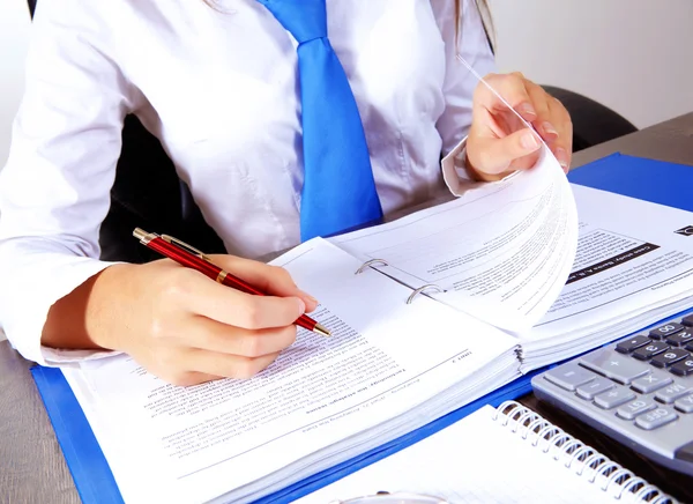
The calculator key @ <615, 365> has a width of 0.6 inches.
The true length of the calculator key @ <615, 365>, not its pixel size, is 1.5 inches.
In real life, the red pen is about 5.5 inches long.
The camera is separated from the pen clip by 25.8 inches.
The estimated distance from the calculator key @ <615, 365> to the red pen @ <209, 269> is 9.8 inches.
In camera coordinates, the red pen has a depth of 24.9 inches.
